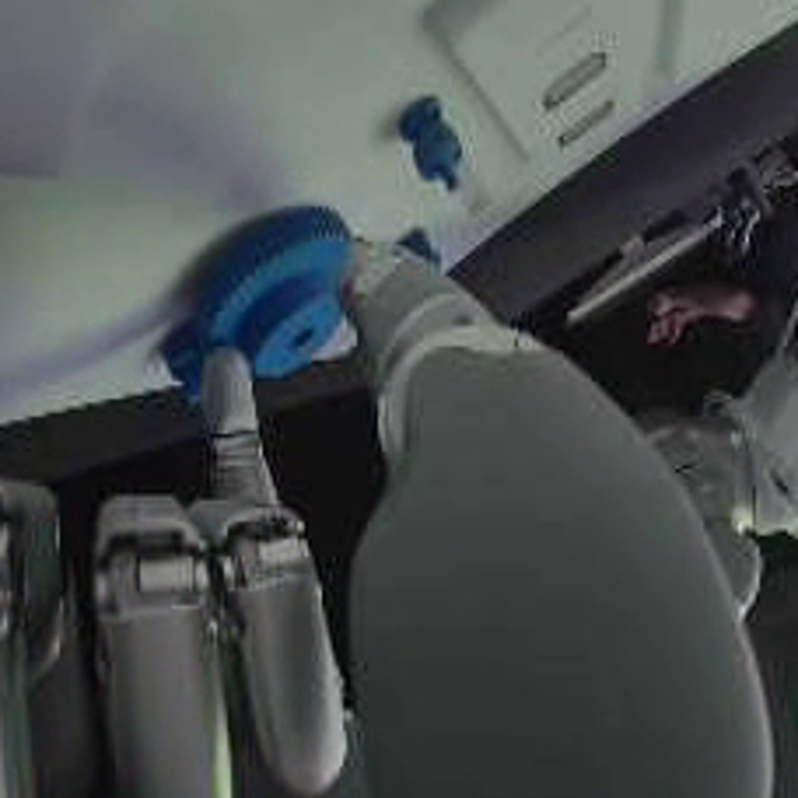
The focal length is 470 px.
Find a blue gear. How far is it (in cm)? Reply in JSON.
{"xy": [271, 295], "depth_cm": 13.9}
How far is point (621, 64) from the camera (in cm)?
12.2
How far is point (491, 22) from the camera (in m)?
0.086
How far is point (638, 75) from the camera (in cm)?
13.4
